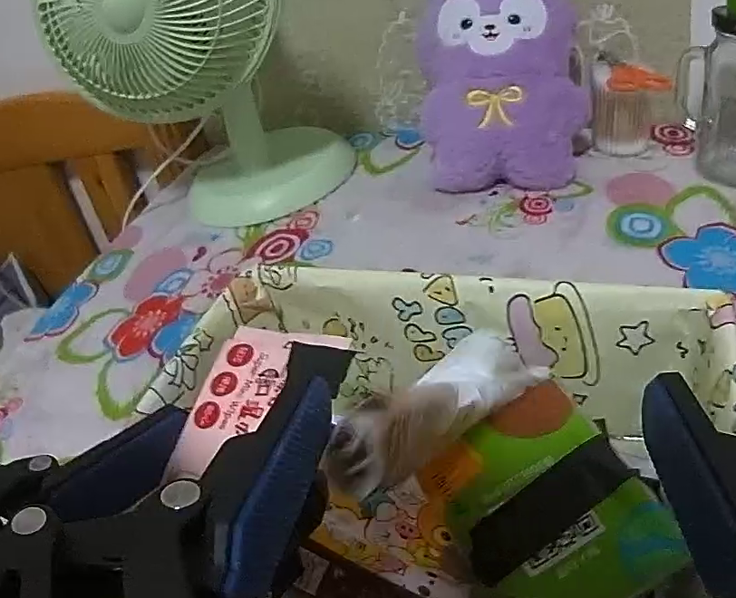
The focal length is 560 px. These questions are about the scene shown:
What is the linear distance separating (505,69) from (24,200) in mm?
806

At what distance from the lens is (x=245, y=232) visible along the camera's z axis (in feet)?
1.547

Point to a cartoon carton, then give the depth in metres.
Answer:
(391,561), 0.140 metres

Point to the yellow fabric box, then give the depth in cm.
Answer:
(273, 307), 23.7 cm

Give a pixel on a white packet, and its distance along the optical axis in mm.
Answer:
[463,389], 155 mm

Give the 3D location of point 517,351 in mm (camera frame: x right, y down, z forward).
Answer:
(55, 20, 204)

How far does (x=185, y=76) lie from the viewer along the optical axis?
14.68 inches

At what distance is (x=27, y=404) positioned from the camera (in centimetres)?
35.3

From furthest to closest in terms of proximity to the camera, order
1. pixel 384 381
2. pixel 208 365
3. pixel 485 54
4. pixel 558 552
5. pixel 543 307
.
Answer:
pixel 485 54, pixel 384 381, pixel 208 365, pixel 543 307, pixel 558 552

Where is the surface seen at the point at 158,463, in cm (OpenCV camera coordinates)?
(-5.8, 4.5, 14.1)

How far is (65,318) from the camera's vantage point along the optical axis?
16.95 inches

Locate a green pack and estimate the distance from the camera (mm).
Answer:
(568, 539), 129 mm

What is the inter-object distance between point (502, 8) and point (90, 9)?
326 mm

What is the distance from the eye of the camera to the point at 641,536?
12.3cm

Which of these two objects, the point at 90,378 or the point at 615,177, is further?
the point at 615,177

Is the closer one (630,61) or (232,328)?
(232,328)

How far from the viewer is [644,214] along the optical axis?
1.211 feet

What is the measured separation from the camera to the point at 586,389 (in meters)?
0.202

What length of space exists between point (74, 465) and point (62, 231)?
838 mm

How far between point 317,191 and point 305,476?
410 mm

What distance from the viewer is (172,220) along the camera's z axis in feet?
1.710
